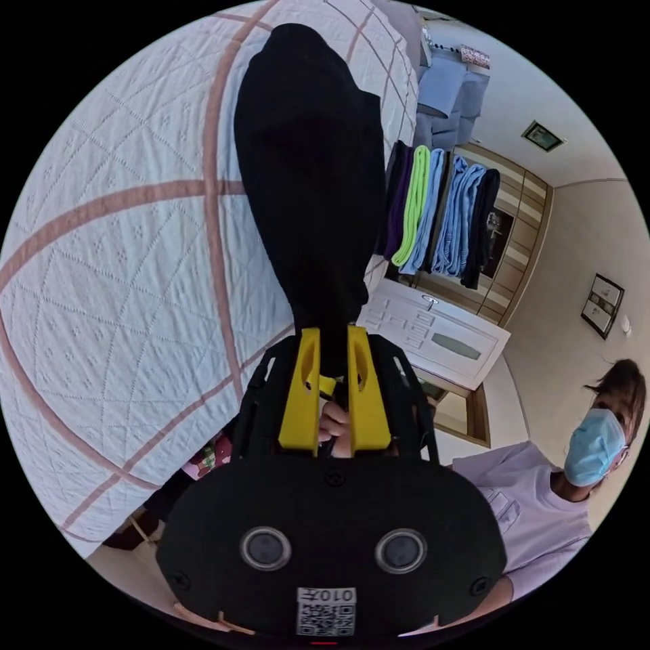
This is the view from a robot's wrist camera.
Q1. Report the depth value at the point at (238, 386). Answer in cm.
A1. 21.2 cm

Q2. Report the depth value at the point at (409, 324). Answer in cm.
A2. 201.4 cm

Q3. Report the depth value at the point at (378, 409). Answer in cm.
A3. 7.2 cm

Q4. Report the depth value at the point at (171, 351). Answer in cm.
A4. 11.3 cm

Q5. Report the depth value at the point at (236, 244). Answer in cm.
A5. 13.3 cm

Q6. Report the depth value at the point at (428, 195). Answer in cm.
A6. 35.3 cm

